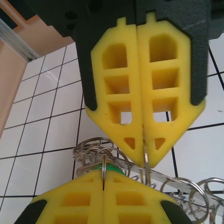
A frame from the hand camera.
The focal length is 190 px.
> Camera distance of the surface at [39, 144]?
~46.1 cm
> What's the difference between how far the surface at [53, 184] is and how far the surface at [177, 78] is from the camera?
~30.6 cm
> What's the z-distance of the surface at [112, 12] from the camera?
~7.4 cm
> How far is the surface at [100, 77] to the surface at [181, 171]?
~26.4 cm
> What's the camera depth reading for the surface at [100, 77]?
~7.9 cm
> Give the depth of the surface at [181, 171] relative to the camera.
~29.2 cm
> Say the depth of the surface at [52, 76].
~58.9 cm
